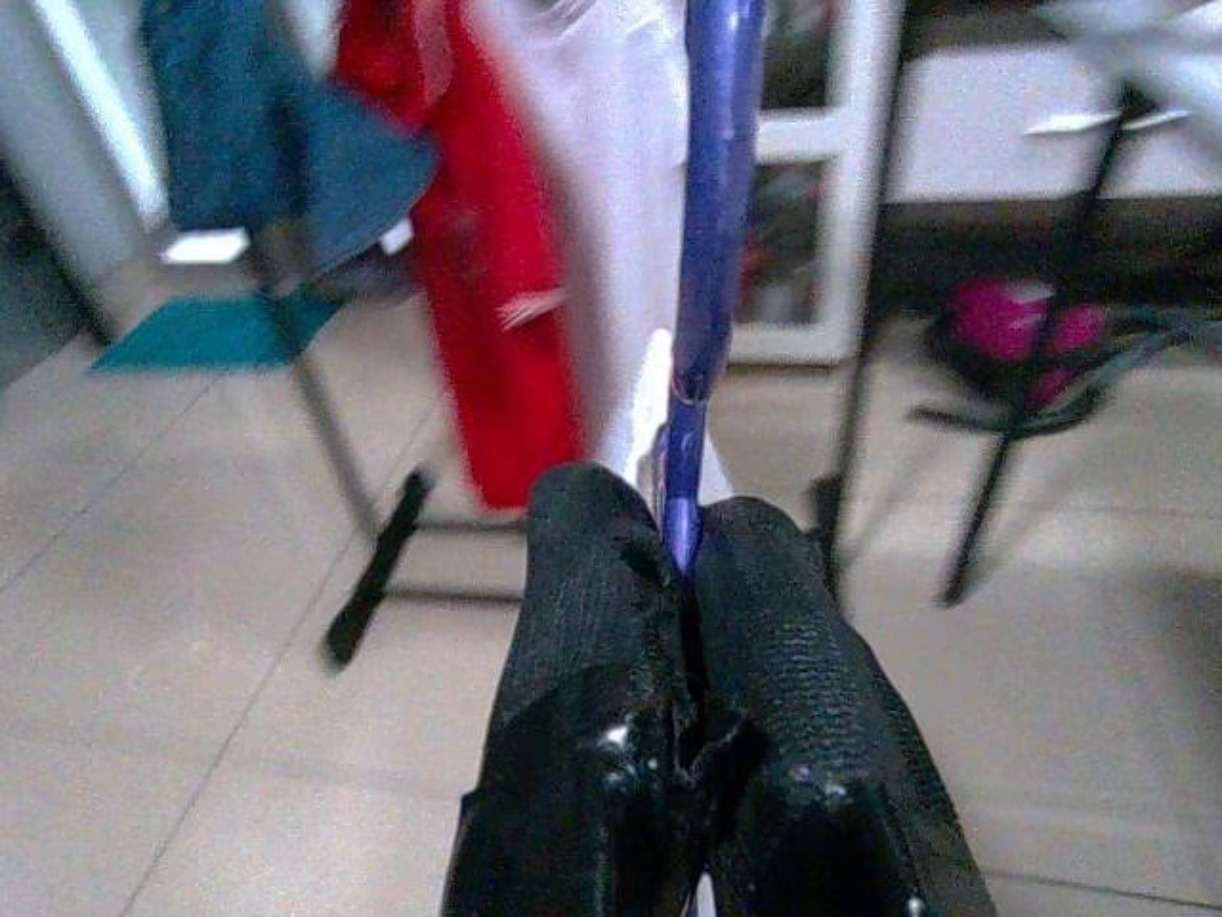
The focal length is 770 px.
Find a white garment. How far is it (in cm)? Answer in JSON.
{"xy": [596, 67], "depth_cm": 65.2}
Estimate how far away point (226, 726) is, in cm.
100.5
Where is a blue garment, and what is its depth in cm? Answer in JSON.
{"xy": [270, 144], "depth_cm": 69.6}
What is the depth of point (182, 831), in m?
0.90
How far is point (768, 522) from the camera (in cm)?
8.4
